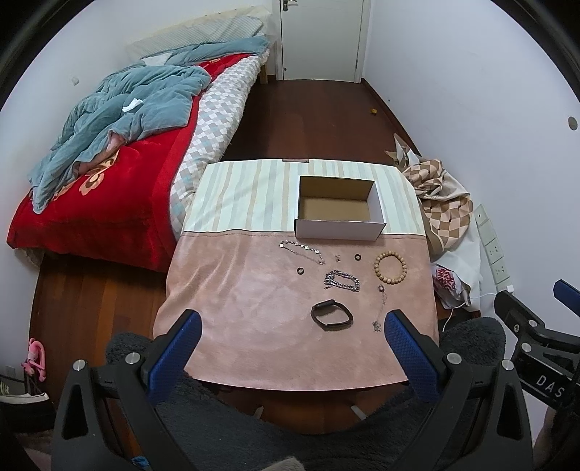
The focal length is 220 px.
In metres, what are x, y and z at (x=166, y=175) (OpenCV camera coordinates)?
(-0.331, -0.187, 0.499)

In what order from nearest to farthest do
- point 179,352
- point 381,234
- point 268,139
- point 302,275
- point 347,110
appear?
point 179,352 < point 302,275 < point 381,234 < point 268,139 < point 347,110

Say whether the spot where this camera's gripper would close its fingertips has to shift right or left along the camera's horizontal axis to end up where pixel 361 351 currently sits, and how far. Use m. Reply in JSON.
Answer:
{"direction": "right", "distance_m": 0.127}

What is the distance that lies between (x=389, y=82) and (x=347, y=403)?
2129 mm

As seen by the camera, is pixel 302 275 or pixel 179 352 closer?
pixel 179 352

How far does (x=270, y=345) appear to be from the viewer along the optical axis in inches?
14.34

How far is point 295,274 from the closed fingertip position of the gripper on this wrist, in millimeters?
300

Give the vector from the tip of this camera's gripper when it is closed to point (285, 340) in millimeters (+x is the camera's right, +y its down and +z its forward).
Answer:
(-12, 132, 239)

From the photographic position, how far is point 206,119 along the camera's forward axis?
0.680 metres

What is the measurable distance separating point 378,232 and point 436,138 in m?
1.015

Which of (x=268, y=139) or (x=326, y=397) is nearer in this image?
(x=326, y=397)

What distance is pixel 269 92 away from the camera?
1.724 m

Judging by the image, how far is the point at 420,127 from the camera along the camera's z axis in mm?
1094

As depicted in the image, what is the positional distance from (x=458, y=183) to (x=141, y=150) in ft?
4.198

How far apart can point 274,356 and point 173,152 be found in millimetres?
597

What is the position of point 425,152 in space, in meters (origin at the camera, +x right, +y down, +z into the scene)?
(0.827, -0.581, 1.114)

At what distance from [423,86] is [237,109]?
3.674 feet

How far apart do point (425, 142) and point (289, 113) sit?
101.1 cm

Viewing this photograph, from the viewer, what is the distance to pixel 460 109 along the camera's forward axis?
2.257ft

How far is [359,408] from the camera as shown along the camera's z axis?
0.636 meters

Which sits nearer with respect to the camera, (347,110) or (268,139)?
(268,139)

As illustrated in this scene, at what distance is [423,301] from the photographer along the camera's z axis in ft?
1.293

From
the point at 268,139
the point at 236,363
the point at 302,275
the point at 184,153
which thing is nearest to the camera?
the point at 236,363

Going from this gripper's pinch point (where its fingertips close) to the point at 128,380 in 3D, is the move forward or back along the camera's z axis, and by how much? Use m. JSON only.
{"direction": "back", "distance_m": 0.081}

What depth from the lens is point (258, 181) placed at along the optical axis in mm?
545

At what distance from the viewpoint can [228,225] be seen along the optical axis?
1.587 ft

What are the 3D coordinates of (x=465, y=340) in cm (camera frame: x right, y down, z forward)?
(33.9, 18.4, 30.7)
